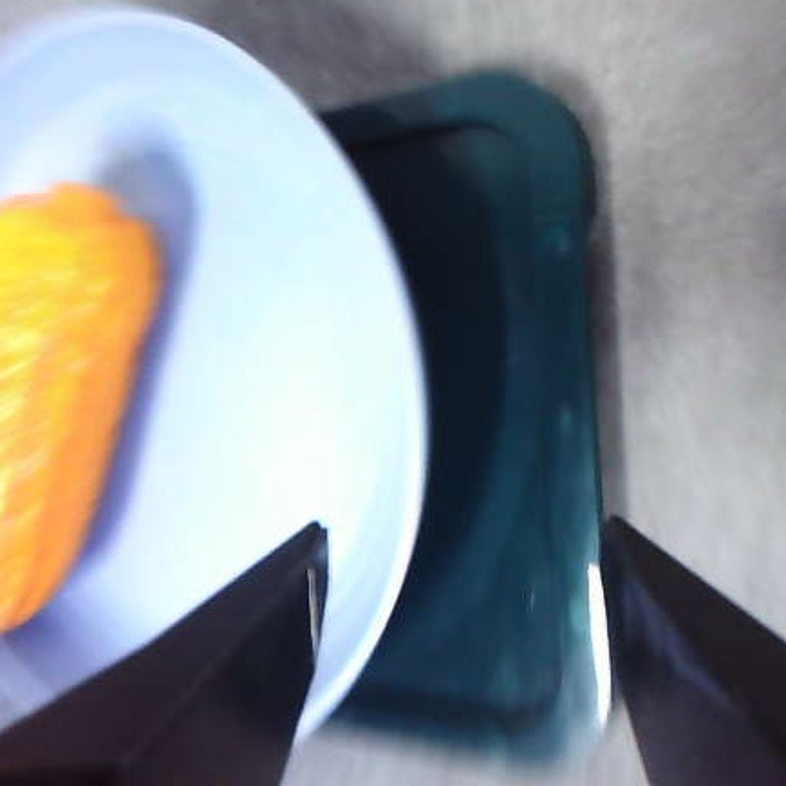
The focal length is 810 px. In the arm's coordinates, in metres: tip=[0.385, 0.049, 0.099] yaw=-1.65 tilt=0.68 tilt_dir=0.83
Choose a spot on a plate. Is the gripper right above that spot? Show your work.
Plate: pixel (277, 416)
Spot straight below the gripper: (635, 489)
Error right in the image ≈ -0.097 m
Error up in the image ≈ 0.013 m
Image right, in the arm's axes = (cos(yaw), sin(yaw)) = (cos(-1.65), sin(-1.65)) = (-0.079, -0.997)
Image up, in the arm's axes = (-sin(yaw), cos(yaw)) = (0.997, -0.079)
Move = error right × image right + error up × image up = -0.097 × (-0.079, -0.997) + 0.013 × (0.997, -0.079) = (0.021, 0.096) m
Goal = tip + move = (0.385, 0.049) + (0.021, 0.096) = (0.406, 0.145) m
Length of the move = √(0.021² + 0.096²) = 0.098 m
Lined up (within 0.02 m)? 0.098 ≥ 0.02, so no
